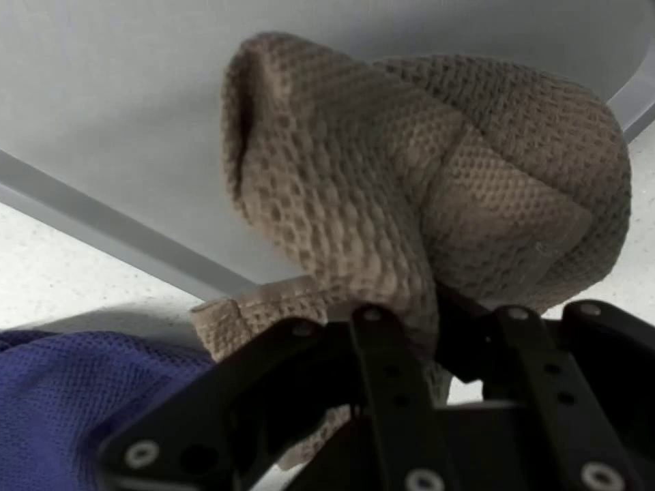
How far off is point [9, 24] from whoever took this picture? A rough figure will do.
22 centimeters
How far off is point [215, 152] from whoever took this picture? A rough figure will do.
28 centimeters
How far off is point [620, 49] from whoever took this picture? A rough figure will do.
28 centimeters
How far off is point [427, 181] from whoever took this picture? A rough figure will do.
15 centimeters
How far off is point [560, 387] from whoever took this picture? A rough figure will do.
9 centimeters
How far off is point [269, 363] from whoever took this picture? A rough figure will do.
11 centimeters
